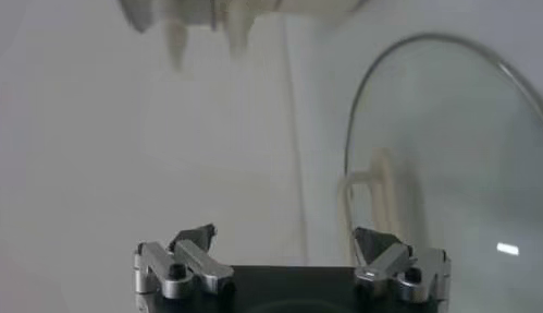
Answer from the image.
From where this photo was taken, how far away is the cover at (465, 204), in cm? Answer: Its depth is about 25.9cm.
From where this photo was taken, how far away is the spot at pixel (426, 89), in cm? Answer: Its depth is about 28.1cm.
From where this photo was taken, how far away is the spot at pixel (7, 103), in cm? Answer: Its depth is about 59.7cm.
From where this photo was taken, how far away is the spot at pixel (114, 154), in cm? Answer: Its depth is about 62.1cm.
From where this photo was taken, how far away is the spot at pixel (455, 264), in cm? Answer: Its depth is about 28.0cm.
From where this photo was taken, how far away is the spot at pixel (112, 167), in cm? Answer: Its depth is about 62.1cm.
